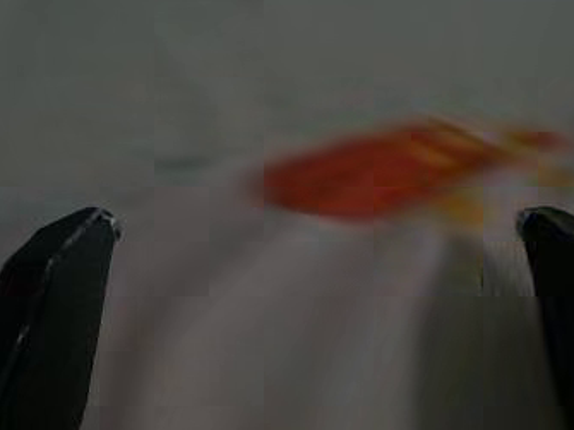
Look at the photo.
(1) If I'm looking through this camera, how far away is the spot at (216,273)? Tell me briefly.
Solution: The camera is separated from the spot at (216,273) by 4.9in.
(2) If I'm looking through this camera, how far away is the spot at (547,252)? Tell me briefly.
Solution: The camera is separated from the spot at (547,252) by 4.1in.
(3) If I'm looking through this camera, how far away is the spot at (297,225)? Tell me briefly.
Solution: The camera is separated from the spot at (297,225) by 5.5in.
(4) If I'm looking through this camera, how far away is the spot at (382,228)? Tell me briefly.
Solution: The camera is separated from the spot at (382,228) by 5.4in.
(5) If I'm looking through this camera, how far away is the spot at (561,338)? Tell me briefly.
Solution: The camera is separated from the spot at (561,338) by 3.9in.
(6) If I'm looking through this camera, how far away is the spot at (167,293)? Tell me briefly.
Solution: The camera is separated from the spot at (167,293) by 4.8in.
